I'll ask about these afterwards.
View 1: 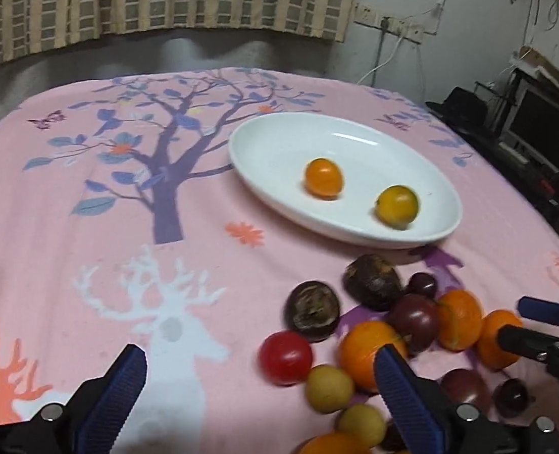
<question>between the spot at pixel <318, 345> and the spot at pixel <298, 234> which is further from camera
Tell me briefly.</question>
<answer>Looks like the spot at pixel <298, 234>.</answer>
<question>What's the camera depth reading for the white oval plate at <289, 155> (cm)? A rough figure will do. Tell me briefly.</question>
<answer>Depth: 36 centimetres.</answer>
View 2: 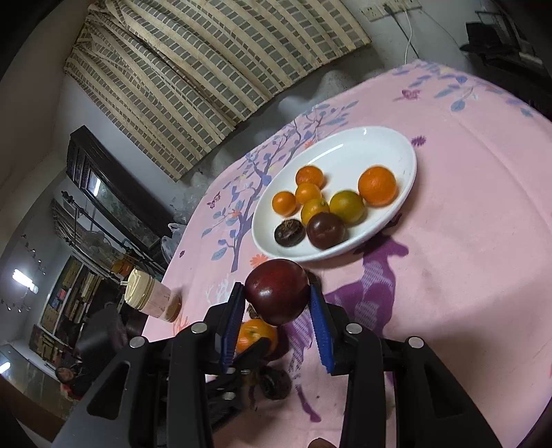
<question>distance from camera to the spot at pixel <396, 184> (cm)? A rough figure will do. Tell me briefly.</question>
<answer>The depth is 22 centimetres.</answer>
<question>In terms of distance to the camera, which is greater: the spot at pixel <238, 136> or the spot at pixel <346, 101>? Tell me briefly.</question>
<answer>It would be the spot at pixel <238, 136>.</answer>
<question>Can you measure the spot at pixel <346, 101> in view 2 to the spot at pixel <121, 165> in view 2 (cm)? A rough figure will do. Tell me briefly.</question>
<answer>Roughly 168 centimetres in a straight line.</answer>
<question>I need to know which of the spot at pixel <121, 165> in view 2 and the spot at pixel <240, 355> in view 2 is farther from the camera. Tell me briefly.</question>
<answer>That's the spot at pixel <121, 165> in view 2.</answer>
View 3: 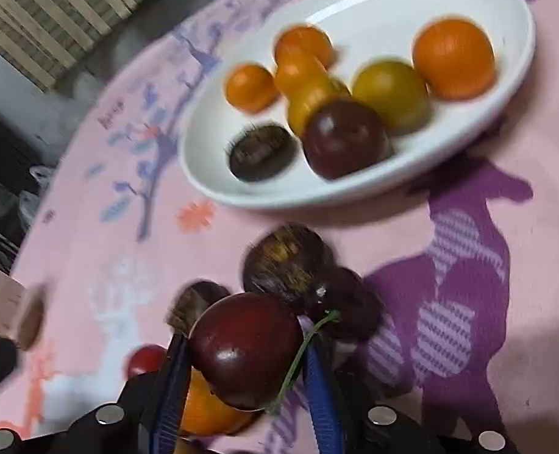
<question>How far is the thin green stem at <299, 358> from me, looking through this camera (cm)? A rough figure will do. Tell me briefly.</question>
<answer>Estimated at 11 centimetres.</answer>
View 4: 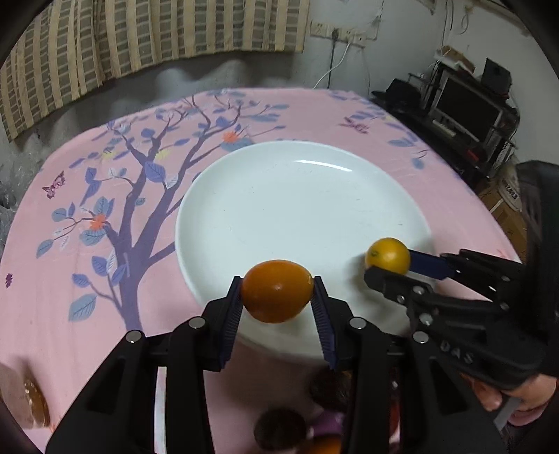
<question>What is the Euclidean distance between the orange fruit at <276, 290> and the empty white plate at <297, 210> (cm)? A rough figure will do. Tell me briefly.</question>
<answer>Estimated: 14 centimetres.</answer>
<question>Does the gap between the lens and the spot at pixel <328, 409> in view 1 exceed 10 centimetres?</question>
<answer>yes</answer>
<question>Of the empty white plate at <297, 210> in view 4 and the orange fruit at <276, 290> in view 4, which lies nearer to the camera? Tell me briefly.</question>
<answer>The orange fruit.</answer>
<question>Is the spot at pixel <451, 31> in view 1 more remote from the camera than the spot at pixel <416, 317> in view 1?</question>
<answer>yes</answer>
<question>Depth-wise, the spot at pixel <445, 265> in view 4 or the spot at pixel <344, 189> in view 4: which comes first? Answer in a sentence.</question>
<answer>The spot at pixel <445, 265> in view 4 is nearer the lens.</answer>
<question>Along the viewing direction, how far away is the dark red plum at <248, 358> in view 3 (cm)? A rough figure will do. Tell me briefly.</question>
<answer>The depth is 11 centimetres.</answer>
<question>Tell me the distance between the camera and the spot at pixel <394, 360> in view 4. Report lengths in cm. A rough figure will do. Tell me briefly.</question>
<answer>Estimated at 6 centimetres.</answer>
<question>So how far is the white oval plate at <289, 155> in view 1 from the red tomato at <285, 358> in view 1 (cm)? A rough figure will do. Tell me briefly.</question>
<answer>It comes to 26 centimetres.</answer>
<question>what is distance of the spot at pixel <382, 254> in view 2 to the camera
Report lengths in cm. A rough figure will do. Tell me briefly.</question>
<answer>19 centimetres or so.</answer>
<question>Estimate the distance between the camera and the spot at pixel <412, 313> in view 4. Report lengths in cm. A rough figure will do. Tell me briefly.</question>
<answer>9 centimetres or so.</answer>
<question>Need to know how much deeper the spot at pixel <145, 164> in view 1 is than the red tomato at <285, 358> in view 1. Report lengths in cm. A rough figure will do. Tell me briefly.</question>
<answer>Just about 16 centimetres.</answer>
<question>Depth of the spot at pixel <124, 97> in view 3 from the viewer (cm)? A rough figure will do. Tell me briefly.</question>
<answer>Estimated at 56 centimetres.</answer>
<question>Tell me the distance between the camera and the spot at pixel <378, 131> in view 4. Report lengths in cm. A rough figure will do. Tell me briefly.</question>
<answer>Around 39 centimetres.</answer>
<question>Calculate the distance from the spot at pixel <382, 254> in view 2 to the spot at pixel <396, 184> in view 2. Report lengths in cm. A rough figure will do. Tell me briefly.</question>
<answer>Around 9 centimetres, point to point.</answer>
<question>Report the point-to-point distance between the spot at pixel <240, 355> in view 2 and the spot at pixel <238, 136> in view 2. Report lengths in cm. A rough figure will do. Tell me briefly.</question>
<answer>It's about 118 centimetres.</answer>
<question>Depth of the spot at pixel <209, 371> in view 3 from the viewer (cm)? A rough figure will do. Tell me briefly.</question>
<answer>The depth is 11 centimetres.</answer>
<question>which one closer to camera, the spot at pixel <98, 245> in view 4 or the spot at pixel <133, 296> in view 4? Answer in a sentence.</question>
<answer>The nearer one is the spot at pixel <133, 296> in view 4.</answer>
